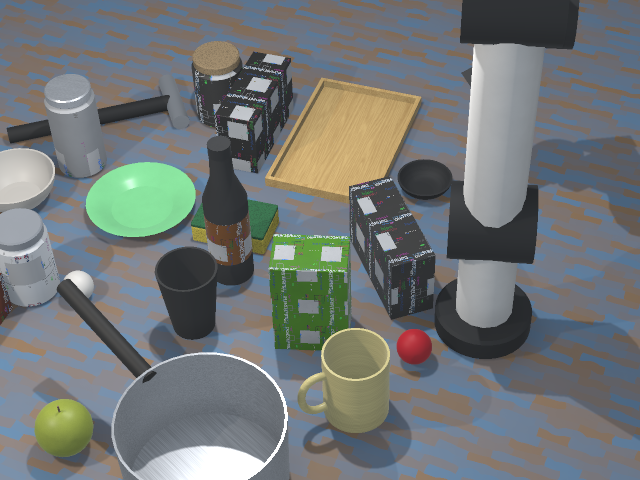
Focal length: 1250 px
Depth estimate for pixel (216, 422), please. It's 1.55 metres away.
Say the depth of the tray seen at (343, 139). It's roughly 1.93 metres from the lens.
How far does the bowl seen at (424, 179) lie from the point of view of this shot? Estimated at 1.86 metres.
How far into the scene is the mug seen at (348, 395), counting from the camera? I'd say 1.49 metres.
What's the depth to pixel (488, 290)? Roughly 1.56 metres from the viewpoint.
Please tell me whether pixel (514, 46) or pixel (607, 263) is farther from the camera. The farther one is pixel (607, 263).
I want to know how far pixel (61, 339) is from the camera. I'd estimate 1.66 metres.
